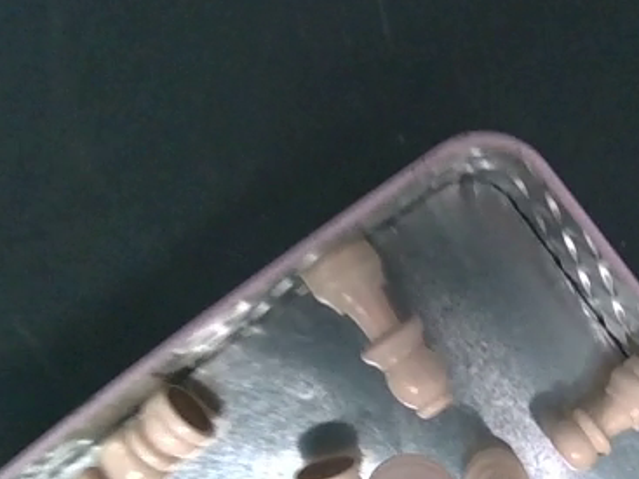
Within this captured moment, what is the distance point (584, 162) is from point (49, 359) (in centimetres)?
14.5

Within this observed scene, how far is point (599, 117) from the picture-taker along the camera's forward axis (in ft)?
0.543

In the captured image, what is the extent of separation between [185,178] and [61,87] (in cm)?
4.1

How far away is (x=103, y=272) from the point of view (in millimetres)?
181

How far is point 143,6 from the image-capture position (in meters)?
0.186

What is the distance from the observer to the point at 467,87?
0.562 feet

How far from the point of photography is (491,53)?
17.1cm

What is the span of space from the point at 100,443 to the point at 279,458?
0.042 m

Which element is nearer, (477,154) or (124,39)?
(477,154)

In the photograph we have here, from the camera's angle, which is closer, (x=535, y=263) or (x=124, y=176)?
(x=535, y=263)

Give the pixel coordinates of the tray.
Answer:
[537, 227]

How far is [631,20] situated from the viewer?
167 millimetres

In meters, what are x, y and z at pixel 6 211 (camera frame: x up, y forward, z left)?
(0.007, 0.187, 0.081)

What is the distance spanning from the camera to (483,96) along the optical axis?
17.1 centimetres

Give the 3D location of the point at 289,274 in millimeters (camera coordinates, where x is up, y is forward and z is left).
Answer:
(-7, 136, 6)

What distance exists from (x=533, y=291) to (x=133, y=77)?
11.5cm

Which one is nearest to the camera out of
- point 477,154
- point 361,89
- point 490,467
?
point 477,154

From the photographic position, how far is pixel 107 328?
0.590ft
